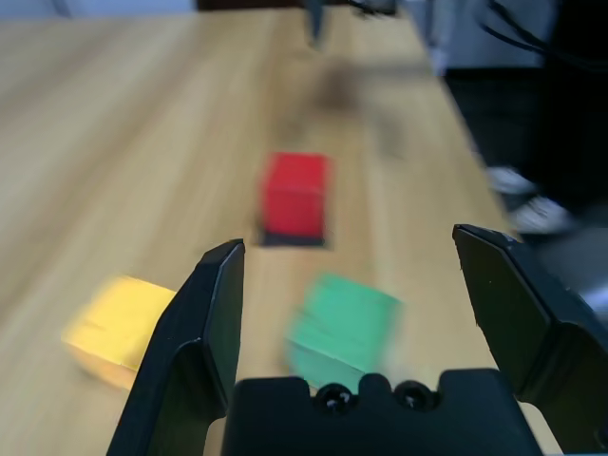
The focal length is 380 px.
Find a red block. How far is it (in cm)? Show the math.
Location: (294, 189)
Edges: (291, 235), (297, 153)
Apparent size = sqrt((297 - 291)^2 + (235 - 153)^2) = 82 px
Actual size ≈ 5.5 cm
Distance from the camera = focal length * actual size / apparent size = 380 * 5.5 / 82 = 25.5 cm
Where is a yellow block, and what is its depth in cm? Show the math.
Location: (108, 336)
Edges: (91, 372), (135, 279)
Apparent size = sqrt((135 - 91)^2 + (372 - 279)^2) = 103 px
Actual size ≈ 4.6 cm
Distance from the camera = focal length * actual size / apparent size = 380 * 4.6 / 103 = 17.0 cm
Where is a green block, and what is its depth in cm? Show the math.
Location: (338, 336)
Edges: (296, 320), (383, 352)
Apparent size = sqrt((383 - 296)^2 + (352 - 320)^2) = 93 px
Actual size ≈ 3.9 cm
Distance from the camera = focal length * actual size / apparent size = 380 * 3.9 / 93 = 15.9 cm
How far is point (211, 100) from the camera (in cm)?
39.9
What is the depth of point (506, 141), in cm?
151.1
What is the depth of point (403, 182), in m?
0.29
